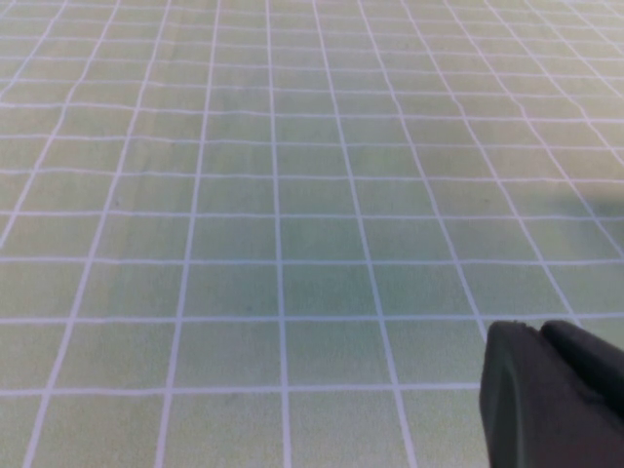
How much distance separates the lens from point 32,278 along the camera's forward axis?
0.296 meters

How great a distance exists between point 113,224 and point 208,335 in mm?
98

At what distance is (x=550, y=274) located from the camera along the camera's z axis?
32.4cm

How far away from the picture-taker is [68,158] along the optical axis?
371 millimetres

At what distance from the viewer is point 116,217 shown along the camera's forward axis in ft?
1.096

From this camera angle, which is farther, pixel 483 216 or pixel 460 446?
pixel 483 216

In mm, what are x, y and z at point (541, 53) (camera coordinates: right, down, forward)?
(221, -179, 561)

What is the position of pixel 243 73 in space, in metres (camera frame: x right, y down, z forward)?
(-0.052, -0.136, 0.476)

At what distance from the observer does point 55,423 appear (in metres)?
0.239

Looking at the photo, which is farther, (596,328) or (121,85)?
(121,85)

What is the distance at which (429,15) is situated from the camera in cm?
61.5

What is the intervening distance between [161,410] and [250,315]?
2.49 inches

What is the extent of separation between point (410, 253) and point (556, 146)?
0.574 ft

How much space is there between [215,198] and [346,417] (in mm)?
162

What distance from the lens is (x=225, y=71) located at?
47.6cm

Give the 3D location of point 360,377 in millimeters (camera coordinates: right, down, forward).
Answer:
(23, 61, 265)

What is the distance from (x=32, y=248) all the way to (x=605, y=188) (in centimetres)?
35.2

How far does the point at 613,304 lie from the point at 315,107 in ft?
0.807

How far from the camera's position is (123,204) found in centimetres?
34.3

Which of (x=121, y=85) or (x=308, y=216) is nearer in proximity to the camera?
(x=308, y=216)

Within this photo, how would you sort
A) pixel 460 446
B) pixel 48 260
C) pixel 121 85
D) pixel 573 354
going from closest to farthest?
pixel 573 354, pixel 460 446, pixel 48 260, pixel 121 85

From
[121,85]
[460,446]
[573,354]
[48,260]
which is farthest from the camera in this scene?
[121,85]

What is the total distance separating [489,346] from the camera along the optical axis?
4.42 inches
